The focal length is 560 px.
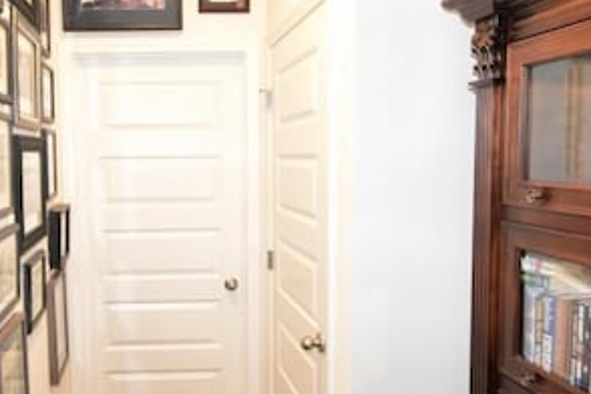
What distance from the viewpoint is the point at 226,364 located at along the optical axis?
2.80m

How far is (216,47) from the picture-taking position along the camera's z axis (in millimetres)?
2617

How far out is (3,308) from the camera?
1.32m

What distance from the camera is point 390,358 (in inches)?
63.9

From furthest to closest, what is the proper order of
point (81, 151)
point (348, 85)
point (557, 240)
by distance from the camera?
1. point (81, 151)
2. point (348, 85)
3. point (557, 240)

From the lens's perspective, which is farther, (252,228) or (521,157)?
(252,228)

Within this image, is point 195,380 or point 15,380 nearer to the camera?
point 15,380

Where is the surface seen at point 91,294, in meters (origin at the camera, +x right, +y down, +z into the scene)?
(-1.01, 0.48, 2.61)

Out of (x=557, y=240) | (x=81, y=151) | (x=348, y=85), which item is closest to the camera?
(x=557, y=240)

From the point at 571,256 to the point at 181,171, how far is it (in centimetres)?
183

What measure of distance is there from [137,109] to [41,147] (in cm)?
76

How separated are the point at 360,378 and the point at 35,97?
1439 mm

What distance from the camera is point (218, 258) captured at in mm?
2757

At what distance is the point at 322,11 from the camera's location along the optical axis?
1826mm

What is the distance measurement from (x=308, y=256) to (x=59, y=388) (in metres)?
1.24

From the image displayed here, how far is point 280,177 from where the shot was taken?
2.48m

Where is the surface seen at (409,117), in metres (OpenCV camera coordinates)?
(0.29, -0.21, 1.60)

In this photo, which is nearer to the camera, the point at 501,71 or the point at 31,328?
the point at 501,71

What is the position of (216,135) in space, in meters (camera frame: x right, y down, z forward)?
(-0.40, -0.30, 2.71)

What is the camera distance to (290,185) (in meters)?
2.31

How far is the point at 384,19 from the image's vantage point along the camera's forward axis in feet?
5.15

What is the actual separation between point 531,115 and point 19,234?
4.53 ft

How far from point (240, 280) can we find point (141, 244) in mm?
522
